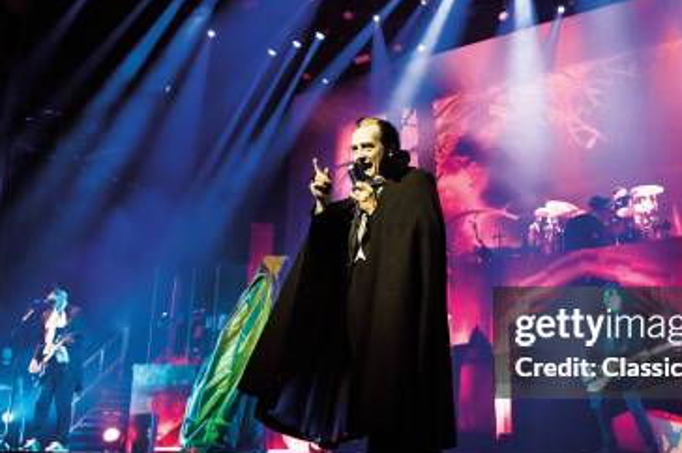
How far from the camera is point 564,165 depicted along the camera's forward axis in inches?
386

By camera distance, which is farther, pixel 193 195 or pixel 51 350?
pixel 193 195

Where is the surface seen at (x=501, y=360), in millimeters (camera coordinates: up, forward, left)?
(-1810, 9678, -2169)

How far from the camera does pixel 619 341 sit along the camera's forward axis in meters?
8.59

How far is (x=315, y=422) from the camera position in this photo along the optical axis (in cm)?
281

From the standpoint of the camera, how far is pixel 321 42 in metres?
12.5

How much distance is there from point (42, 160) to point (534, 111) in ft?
28.7

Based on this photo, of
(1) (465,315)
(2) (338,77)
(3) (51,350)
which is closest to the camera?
(3) (51,350)

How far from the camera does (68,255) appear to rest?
46.6 ft

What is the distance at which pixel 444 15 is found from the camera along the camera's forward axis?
1139 cm

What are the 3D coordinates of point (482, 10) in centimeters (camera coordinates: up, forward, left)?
(342, 1125, -224)

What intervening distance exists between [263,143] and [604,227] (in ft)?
21.9

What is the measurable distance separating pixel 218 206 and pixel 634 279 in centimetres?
799

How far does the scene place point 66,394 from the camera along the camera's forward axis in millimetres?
8384

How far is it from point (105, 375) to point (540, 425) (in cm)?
842

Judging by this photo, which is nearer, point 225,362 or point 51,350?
point 225,362

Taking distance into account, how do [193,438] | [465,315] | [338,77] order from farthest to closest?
1. [338,77]
2. [465,315]
3. [193,438]

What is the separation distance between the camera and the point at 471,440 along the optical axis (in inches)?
383

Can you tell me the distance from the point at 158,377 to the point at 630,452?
19.4ft

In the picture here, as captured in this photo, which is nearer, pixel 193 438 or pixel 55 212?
pixel 193 438

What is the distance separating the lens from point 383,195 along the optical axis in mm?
2911

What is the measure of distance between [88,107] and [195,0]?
9.99 feet

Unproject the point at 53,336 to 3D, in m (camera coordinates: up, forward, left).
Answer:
(-1.24, 8.49, 3.26)
